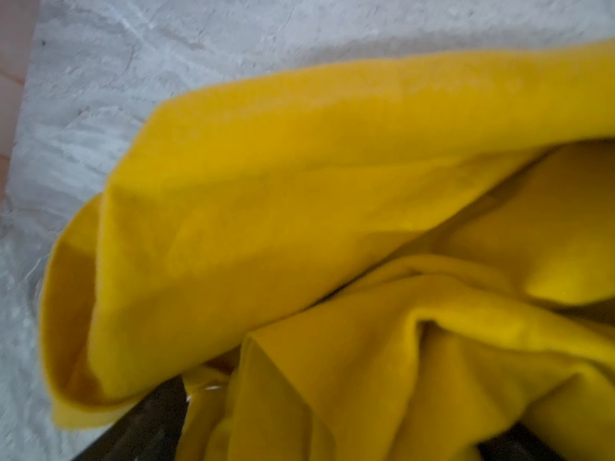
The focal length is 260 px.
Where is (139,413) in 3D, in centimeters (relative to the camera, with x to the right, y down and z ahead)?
(-4.3, 4.4, 6.6)

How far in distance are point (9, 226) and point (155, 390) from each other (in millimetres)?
220

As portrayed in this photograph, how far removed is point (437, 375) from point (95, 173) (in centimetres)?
22.4

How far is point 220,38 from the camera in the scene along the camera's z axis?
167 millimetres

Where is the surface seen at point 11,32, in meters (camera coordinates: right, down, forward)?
(-0.283, -0.179, 0.258)

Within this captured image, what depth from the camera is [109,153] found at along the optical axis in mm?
179

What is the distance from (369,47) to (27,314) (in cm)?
27.3

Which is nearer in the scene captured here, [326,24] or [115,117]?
[326,24]

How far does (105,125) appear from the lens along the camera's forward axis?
0.602 ft

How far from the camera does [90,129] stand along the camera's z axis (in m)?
0.187

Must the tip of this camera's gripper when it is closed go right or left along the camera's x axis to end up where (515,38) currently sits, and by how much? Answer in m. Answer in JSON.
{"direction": "right", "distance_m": 0.098}

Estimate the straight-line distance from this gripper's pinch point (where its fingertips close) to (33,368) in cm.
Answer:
20.3

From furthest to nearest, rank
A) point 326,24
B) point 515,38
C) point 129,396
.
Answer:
point 326,24, point 515,38, point 129,396

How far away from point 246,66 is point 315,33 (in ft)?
0.145

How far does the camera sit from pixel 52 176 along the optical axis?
19.1 centimetres

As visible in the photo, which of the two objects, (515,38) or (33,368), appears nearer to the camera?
(515,38)

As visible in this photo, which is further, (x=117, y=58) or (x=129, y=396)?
(x=117, y=58)

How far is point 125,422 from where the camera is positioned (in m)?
0.064

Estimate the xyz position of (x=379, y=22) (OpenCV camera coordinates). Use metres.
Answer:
(0.039, -0.105, 0.141)

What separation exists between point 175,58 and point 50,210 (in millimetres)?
133

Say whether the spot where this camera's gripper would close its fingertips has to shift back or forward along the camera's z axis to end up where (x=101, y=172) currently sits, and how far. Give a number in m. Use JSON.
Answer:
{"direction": "forward", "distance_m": 0.086}

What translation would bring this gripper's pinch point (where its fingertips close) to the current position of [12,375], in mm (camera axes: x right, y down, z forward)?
(-202, 39, 84)

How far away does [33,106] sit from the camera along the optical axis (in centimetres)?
20.6

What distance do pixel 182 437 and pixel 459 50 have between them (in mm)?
188

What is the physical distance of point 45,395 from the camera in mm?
167

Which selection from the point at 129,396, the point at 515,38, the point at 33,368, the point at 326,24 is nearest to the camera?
the point at 129,396

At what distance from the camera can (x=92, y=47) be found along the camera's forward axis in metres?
0.197
